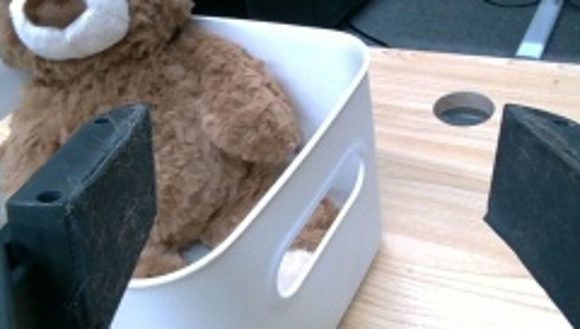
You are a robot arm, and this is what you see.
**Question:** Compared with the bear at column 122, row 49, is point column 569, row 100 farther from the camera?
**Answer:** Yes.

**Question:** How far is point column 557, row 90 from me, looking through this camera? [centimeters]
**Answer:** 44.5 centimetres.

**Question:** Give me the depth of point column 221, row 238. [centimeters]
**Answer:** 33.4 centimetres.

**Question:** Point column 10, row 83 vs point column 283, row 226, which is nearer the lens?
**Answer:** Point column 283, row 226.

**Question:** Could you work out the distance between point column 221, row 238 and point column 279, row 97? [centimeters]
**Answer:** 9.5 centimetres.

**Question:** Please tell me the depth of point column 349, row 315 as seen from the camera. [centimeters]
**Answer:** 32.9 centimetres.

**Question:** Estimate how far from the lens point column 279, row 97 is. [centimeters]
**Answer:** 31.6 centimetres.

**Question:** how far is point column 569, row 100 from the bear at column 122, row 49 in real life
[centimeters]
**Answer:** 35.4 centimetres.

